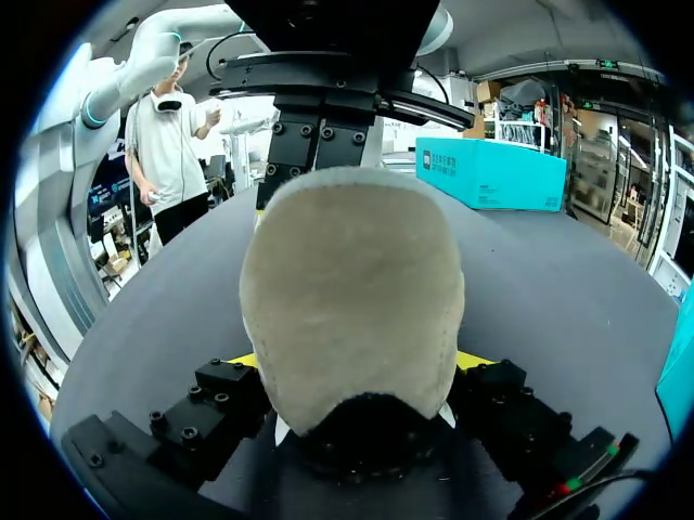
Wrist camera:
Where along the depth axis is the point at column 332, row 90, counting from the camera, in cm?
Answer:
7.6
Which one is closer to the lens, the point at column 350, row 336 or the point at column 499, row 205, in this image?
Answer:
point at column 350, row 336
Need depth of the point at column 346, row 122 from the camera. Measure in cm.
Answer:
8.8
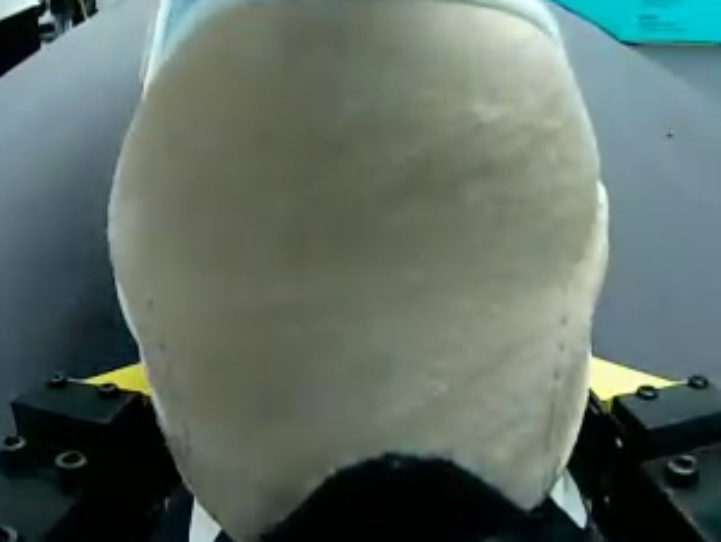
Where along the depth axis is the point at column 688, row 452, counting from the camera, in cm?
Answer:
6.6
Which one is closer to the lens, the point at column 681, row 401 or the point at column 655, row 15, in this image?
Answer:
point at column 681, row 401
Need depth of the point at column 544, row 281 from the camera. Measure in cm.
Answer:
6.0
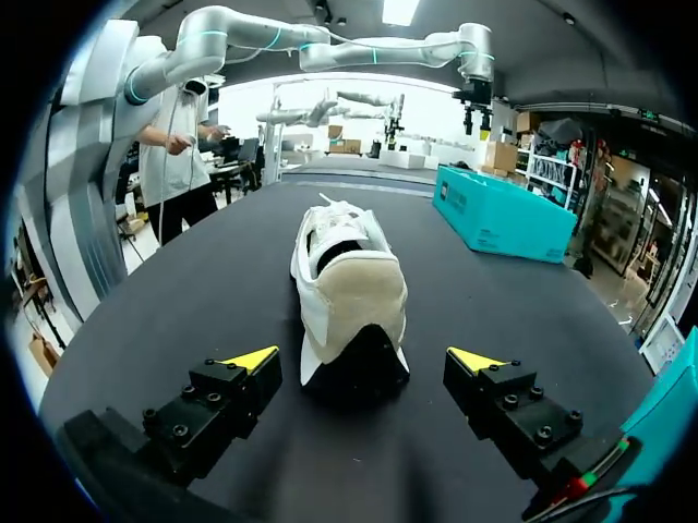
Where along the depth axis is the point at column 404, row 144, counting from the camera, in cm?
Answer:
362.5
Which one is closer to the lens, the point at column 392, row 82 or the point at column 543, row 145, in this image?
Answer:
point at column 543, row 145
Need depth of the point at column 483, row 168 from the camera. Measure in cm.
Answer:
234.2
